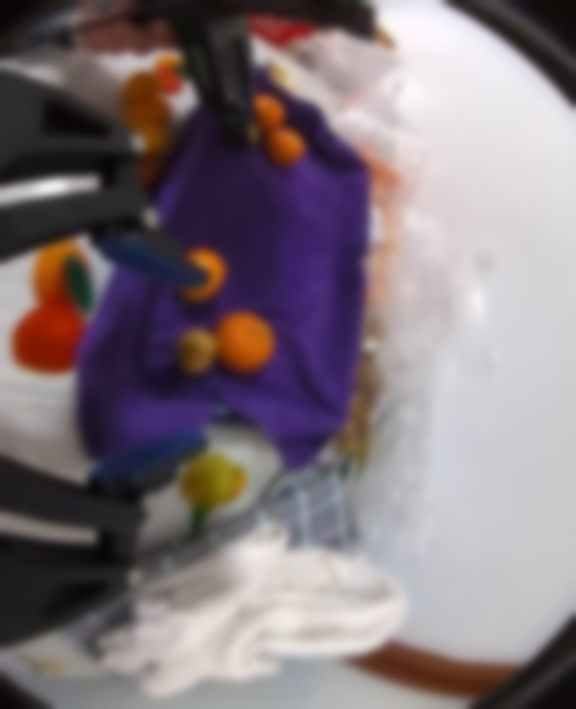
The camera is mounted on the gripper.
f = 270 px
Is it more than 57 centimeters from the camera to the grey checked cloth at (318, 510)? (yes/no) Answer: No
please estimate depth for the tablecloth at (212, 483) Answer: About 20.0 centimeters
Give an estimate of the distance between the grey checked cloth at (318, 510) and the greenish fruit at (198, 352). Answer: About 18.3 centimeters
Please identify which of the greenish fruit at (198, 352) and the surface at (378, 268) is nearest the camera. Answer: The greenish fruit at (198, 352)
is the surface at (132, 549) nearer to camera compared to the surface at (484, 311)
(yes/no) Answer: Yes
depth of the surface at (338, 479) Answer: About 24.8 centimeters
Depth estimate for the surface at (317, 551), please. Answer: About 22.1 centimeters
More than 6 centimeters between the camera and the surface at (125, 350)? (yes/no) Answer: Yes
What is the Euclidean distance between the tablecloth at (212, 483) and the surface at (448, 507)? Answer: About 29.9 centimeters
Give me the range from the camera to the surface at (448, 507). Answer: About 26.4 centimeters
